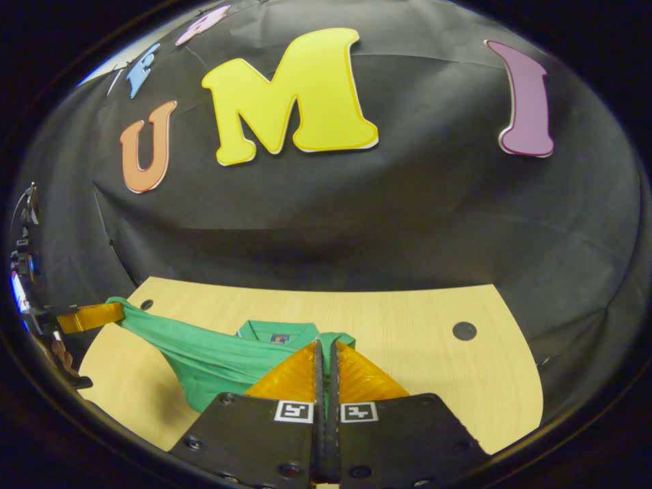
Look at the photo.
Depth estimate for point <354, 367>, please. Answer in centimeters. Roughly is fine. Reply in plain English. From the viewpoint of this photo, point <354, 367> is 10 centimeters away.
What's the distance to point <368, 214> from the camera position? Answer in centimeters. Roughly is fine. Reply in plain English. Point <368, 214> sits 40 centimeters from the camera.
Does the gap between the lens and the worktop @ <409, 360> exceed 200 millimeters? yes
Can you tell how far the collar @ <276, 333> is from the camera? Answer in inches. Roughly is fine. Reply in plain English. In camera coordinates, the collar @ <276, 333> has a depth of 16 inches.
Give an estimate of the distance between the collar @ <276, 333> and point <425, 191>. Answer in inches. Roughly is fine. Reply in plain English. The distance separating the collar @ <276, 333> and point <425, 191> is roughly 16 inches.
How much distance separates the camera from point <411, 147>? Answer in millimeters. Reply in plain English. Point <411, 147> is at a depth of 306 millimeters.
